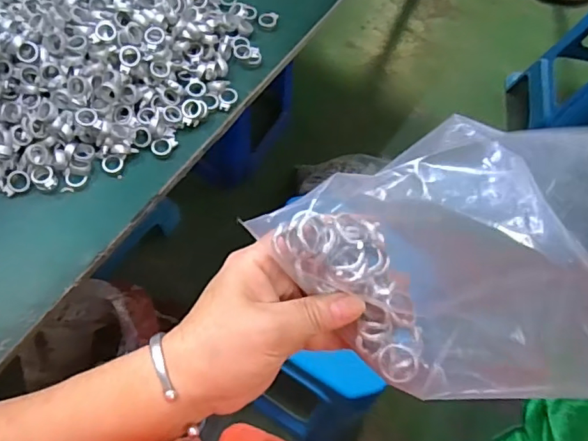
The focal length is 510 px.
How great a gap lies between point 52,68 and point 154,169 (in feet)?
0.564

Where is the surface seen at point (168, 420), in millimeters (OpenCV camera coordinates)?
(-66, 104, 261)

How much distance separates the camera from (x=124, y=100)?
61.8 centimetres

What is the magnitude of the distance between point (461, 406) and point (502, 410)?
3.41 inches

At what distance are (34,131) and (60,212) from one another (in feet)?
0.340

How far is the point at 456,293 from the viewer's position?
10.68 inches

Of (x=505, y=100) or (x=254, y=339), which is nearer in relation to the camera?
(x=254, y=339)

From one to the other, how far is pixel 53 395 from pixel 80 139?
16.42 inches

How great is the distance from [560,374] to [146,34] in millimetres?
582

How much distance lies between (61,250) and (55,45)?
24.8 centimetres

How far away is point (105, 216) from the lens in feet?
1.960

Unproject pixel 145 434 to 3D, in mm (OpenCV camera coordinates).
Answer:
(-77, 110, 255)

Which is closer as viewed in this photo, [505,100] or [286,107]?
[286,107]

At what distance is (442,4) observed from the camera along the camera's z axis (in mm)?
1873

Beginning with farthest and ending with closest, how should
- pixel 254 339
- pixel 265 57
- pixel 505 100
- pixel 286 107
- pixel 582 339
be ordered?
pixel 505 100, pixel 286 107, pixel 265 57, pixel 254 339, pixel 582 339

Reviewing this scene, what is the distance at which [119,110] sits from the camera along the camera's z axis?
0.620m

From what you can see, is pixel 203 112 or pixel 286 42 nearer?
pixel 203 112

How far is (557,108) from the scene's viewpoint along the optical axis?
4.966 feet

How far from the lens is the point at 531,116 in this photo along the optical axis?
63.25 inches

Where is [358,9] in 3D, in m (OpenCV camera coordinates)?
(0.227, -0.776, 1.881)

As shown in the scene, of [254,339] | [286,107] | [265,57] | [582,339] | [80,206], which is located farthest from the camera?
[286,107]

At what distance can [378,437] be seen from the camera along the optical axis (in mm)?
1190

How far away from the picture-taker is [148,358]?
0.259 metres
